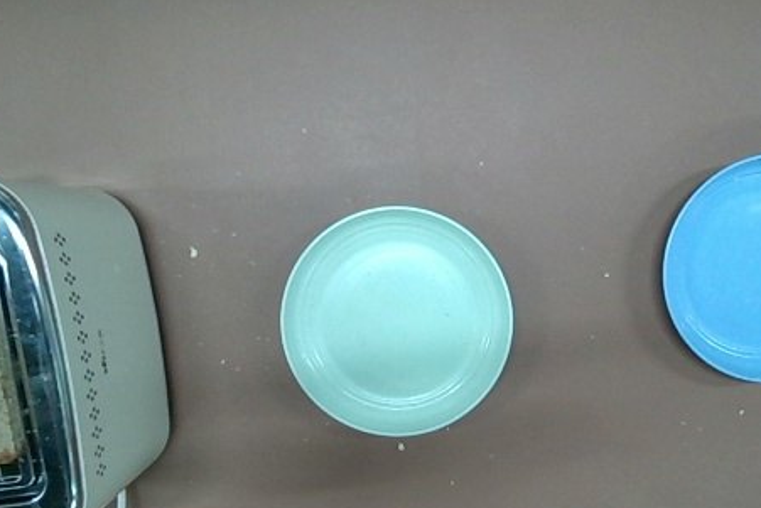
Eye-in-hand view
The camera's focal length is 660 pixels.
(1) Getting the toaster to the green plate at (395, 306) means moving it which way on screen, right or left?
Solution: Right.
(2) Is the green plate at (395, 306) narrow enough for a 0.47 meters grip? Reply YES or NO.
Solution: YES.
